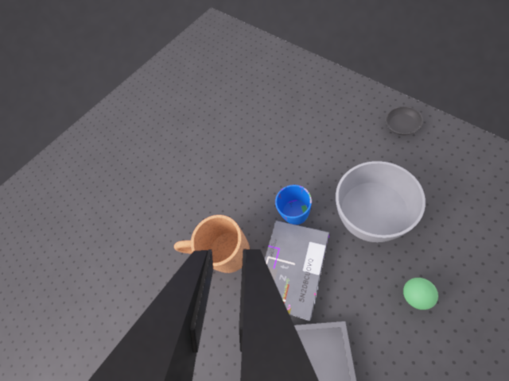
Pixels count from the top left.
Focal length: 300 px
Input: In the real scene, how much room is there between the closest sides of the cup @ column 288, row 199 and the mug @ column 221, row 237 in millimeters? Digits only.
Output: 63
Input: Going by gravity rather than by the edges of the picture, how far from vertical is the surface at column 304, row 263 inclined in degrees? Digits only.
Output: 90
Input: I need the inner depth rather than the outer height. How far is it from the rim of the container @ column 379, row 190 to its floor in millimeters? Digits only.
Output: 50
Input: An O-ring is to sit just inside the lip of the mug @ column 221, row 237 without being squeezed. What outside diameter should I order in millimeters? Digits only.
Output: 67
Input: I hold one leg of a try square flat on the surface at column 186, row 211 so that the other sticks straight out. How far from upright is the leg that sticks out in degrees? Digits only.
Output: 0
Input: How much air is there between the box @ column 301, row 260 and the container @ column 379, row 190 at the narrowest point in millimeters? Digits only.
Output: 26
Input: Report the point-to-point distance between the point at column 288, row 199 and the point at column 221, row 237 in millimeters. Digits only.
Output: 129
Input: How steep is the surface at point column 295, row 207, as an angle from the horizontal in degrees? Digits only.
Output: 0
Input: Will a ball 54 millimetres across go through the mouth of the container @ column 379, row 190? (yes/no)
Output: Yes
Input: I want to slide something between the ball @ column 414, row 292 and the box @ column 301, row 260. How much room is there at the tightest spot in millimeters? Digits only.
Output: 110
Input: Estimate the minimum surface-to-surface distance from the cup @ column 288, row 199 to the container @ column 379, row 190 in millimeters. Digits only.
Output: 36
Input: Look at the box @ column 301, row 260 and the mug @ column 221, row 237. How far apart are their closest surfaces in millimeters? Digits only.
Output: 29
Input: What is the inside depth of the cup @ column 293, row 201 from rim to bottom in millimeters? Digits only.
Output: 44
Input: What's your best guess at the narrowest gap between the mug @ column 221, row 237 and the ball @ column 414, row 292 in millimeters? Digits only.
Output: 223
